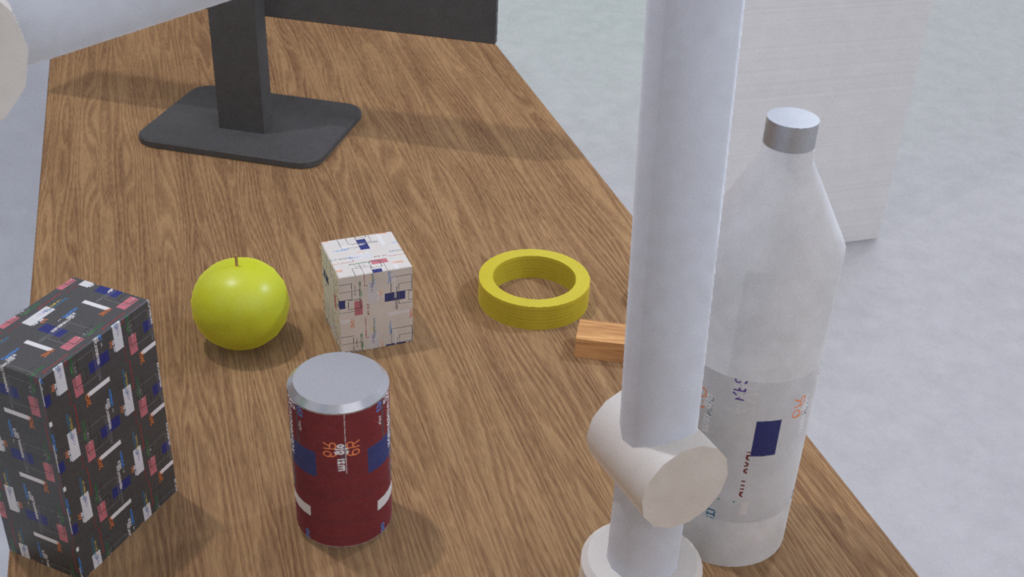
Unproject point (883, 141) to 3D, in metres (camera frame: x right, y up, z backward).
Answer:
(0.838, 0.331, -2.652)

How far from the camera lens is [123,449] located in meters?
0.77

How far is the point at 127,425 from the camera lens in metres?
0.77

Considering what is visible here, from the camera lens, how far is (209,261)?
1.11 metres

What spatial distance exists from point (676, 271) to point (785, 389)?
0.508ft

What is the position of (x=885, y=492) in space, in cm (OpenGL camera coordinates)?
(64.6, -35.2, -203.1)

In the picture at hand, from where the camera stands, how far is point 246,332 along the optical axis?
956 millimetres

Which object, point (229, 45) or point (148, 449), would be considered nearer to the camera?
point (148, 449)

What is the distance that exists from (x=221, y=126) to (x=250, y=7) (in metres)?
0.15

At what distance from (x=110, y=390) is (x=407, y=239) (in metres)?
0.46

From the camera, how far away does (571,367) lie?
0.99m

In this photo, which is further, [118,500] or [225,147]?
[225,147]

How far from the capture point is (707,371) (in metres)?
0.73

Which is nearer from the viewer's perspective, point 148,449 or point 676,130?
point 676,130

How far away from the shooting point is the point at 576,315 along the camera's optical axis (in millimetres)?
1048

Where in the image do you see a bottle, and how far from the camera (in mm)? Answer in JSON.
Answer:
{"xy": [766, 338], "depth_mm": 701}

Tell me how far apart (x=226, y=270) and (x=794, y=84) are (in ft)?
5.92

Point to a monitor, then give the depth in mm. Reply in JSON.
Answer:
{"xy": [290, 117], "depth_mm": 1377}

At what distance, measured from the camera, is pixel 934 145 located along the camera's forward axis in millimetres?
3276
